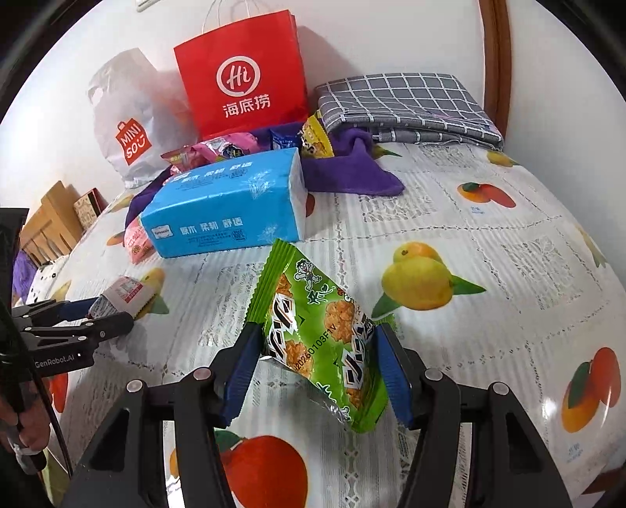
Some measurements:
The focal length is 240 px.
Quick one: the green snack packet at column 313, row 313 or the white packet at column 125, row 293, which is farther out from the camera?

The white packet

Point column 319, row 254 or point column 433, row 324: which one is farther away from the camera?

Point column 319, row 254

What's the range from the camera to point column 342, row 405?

~3.4 in

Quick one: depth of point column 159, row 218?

~7.3 in

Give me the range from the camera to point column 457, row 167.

~11.0 in

